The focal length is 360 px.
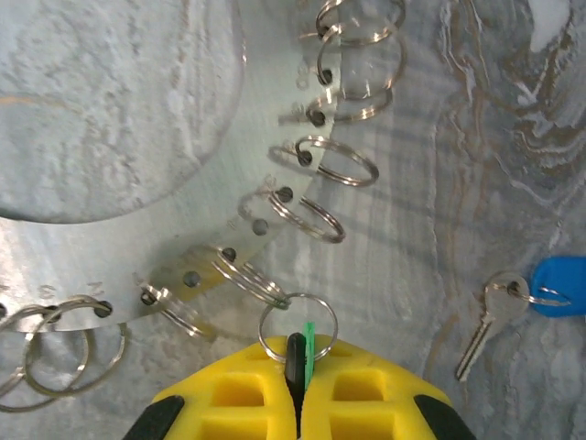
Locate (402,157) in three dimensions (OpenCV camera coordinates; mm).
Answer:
(33, -19, 110)

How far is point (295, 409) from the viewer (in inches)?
2.41

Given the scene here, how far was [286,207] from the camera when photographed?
4.03 inches

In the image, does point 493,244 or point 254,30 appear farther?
point 493,244

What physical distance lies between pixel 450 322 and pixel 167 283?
0.306 feet

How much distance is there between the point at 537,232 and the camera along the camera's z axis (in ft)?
0.417

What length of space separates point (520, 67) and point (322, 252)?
0.090m

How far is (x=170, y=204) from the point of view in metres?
0.094

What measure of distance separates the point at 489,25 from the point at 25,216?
0.144 metres

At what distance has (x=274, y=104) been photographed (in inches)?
3.87

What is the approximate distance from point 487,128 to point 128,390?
0.135m

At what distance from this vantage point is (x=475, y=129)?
0.116 metres

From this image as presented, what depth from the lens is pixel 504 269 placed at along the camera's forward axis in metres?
0.125

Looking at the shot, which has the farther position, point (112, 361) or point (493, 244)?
point (493, 244)

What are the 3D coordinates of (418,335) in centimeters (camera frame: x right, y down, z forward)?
(4.2, 3.8, 11.9)

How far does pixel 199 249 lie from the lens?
97 millimetres

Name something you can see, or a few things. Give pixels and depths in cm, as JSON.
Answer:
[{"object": "loose key", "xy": [502, 298], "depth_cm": 12.5}, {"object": "held key", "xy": [296, 356], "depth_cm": 7.7}]
